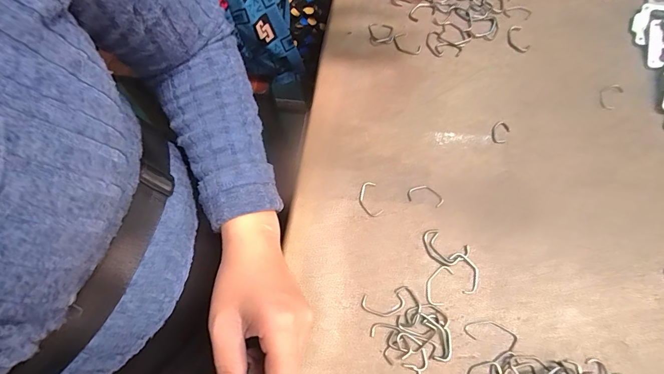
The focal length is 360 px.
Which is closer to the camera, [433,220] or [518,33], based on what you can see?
[433,220]

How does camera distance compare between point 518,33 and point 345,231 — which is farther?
point 518,33

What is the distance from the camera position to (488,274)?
0.973 ft

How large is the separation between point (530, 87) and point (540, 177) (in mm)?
96

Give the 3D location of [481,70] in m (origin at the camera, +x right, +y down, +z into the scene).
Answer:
(0.153, -0.119, 0.369)

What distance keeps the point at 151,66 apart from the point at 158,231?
0.12m

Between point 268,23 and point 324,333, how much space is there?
389 mm

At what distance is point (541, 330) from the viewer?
0.28 m

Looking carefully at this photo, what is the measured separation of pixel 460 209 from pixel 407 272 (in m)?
0.07

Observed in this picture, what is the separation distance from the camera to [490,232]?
30.8cm

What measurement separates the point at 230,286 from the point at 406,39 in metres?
0.30

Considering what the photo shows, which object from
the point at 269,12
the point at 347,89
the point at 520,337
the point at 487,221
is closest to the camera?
the point at 520,337

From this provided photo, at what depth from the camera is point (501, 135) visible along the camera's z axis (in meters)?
0.34

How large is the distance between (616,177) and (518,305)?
15.3 cm

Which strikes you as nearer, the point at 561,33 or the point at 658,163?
the point at 658,163

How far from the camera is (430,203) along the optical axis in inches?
12.57

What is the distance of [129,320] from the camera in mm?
257

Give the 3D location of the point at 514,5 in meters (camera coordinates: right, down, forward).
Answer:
(0.199, -0.198, 0.393)

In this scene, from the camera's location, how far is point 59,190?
0.15 metres

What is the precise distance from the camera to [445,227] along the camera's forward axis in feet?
1.01

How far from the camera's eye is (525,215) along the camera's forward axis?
0.31 metres

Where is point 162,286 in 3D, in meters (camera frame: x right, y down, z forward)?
(-0.130, 0.077, 0.277)

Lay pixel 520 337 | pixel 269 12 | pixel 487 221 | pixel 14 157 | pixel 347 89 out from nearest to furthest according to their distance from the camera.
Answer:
pixel 14 157 < pixel 520 337 < pixel 487 221 < pixel 347 89 < pixel 269 12
